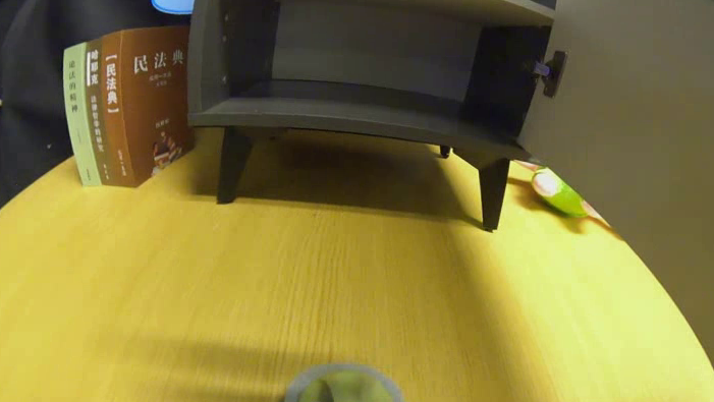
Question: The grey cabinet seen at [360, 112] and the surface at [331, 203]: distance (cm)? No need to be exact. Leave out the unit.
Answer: 13

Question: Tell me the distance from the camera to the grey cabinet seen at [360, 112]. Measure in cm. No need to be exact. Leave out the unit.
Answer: 31

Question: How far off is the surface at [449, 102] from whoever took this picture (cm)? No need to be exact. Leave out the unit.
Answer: 46

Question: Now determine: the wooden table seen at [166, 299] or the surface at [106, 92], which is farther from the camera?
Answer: surface at [106, 92]

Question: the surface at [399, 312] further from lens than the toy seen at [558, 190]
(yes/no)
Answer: no

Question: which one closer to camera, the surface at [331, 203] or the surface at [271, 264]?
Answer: surface at [271, 264]

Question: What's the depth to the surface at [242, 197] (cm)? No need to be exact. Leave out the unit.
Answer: 37

